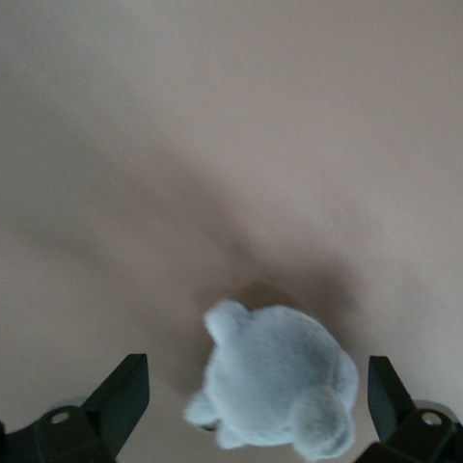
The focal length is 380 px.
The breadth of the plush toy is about 3.5in.
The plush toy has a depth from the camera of 7.5in.
